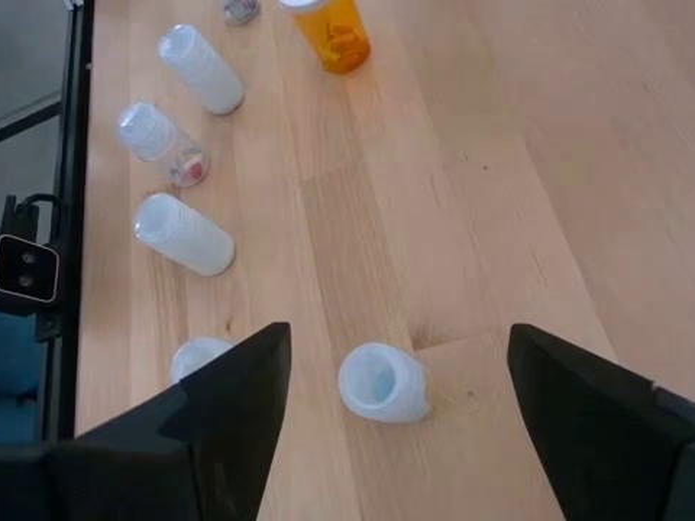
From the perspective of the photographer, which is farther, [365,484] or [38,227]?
[38,227]

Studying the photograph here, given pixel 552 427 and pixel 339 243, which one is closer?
pixel 552 427

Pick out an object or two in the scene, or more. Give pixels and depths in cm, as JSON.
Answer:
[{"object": "vial", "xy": [382, 384], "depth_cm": 19.9}]

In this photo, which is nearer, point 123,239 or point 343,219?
point 343,219

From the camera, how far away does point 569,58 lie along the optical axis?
11.11 inches

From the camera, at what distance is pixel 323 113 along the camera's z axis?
333 millimetres

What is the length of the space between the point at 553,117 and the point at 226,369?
0.859 ft

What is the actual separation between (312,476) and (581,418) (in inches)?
8.03

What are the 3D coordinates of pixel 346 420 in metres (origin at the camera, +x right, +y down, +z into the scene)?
(0.000, 0.087, 0.256)

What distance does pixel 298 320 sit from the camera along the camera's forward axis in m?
0.286

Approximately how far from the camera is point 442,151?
11.47 inches

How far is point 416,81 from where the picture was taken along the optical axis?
1.036ft

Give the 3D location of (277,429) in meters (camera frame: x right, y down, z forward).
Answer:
(-0.014, 0.034, 0.094)

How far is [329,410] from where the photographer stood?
10.27 inches

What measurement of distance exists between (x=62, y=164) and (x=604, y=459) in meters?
0.461

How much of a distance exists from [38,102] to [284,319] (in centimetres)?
220.7

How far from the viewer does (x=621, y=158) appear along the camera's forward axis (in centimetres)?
25.2

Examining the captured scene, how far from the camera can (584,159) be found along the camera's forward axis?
0.259 metres
